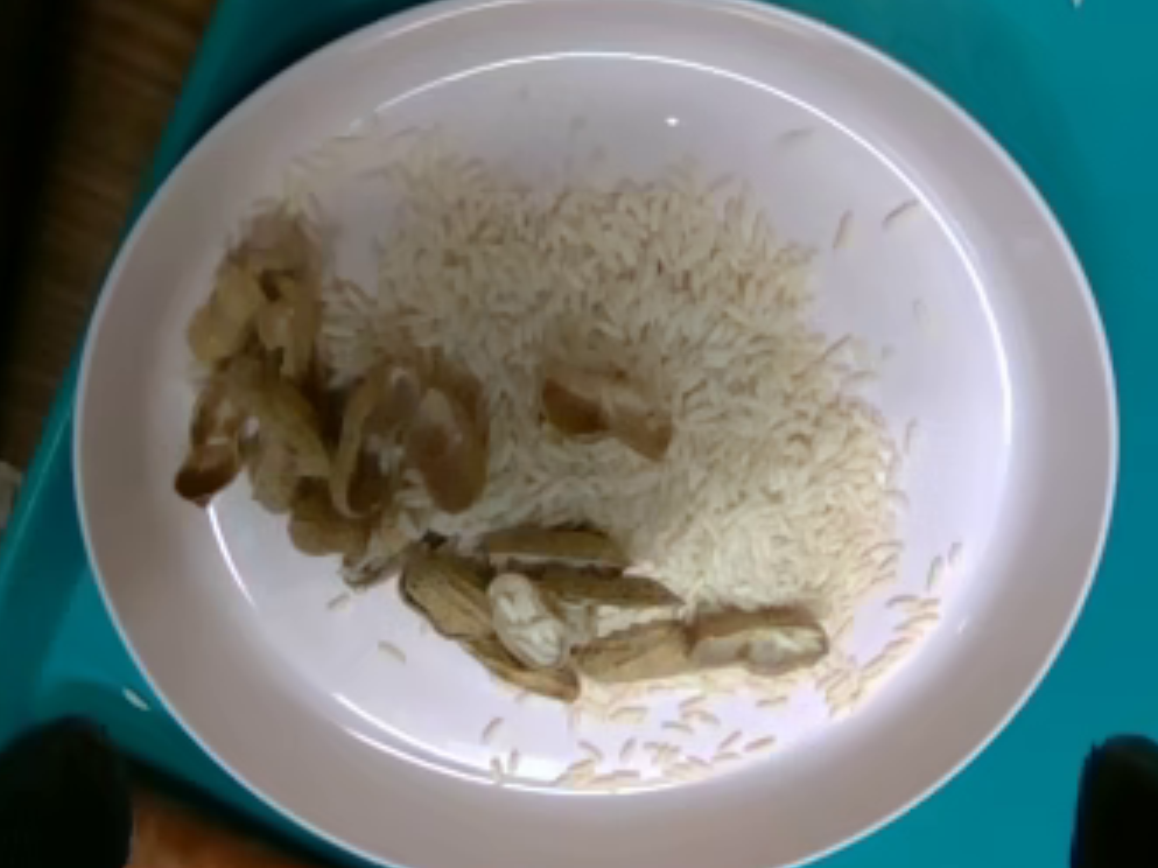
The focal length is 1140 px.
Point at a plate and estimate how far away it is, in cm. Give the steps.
Position in the image: (558, 78)
Endpoints: (75, 441), (1114, 441)
Span in the image = 1114 - 75 = 1039 px
Actual span ≈ 18.2 cm
Distance from the camera = focal length · actual span / span in the image = 1140 · 18.2 / 1039 = 20.0 cm
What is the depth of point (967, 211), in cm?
19.6
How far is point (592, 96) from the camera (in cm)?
19.1
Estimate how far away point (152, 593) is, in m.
0.214
